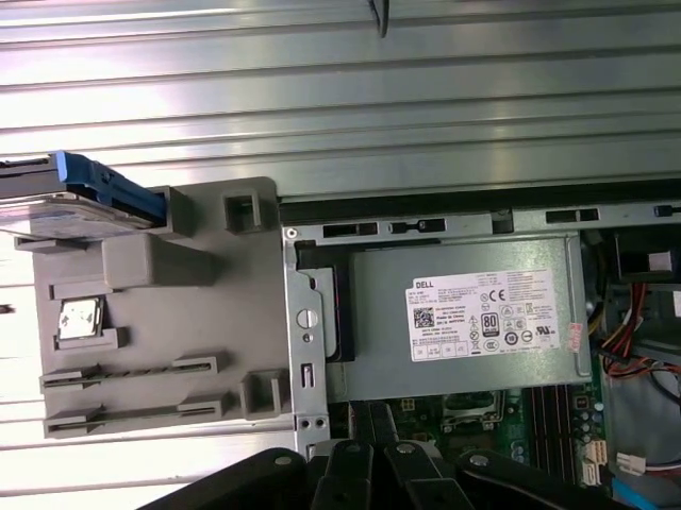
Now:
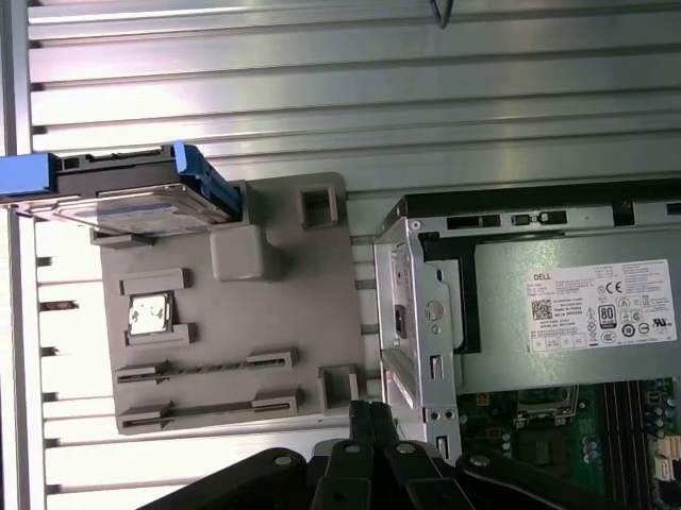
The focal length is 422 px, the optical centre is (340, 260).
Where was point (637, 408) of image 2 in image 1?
[565, 413]
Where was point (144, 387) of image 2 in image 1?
[72, 391]
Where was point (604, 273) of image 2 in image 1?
[488, 281]
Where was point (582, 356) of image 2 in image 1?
[467, 364]
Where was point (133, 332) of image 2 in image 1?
[62, 336]
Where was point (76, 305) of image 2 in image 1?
[11, 309]
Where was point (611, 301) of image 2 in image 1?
[494, 309]
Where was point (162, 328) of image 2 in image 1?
[91, 333]
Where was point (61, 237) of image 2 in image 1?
out of view
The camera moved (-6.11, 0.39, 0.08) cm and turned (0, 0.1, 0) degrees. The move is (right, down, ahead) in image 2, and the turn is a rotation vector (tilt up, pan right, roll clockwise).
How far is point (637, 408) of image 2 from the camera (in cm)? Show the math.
Same point in image 1: (565, 413)
Lens distortion: small
Without the rotation = (565, 413) rotated by (0, -0.1, 0) degrees = (564, 413)
Disparity in x = 564 - 637 = -73 px
Pixels from centre = 564 - 340 = 224 px
Depth = (focal length · move right - pixels from centre · move ahead) / disparity = (422 · (-6.11) - 224 · 0.08) / (-73) = (-2578.42 - 17.92) / (-73) = -2596.34 / (-73) = 35.6 cm
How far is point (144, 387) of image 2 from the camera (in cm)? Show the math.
Same point in image 1: (72, 391)
Lens distortion: small
Without the rotation = (72, 391) rotated by (0, -0.1, 0) degrees = (71, 391)
Disparity in x = 71 - 144 = -73 px
Pixels from centre = 71 - 340 = -269 px
Depth = (focal length · move right - pixels from centre · move ahead) / disparity = (422 · (-6.11) - (-269) · 0.08) / (-73) = (-2578.42 - (-21.52)) / (-73) = -2556.9 / (-73) = 35.0 cm
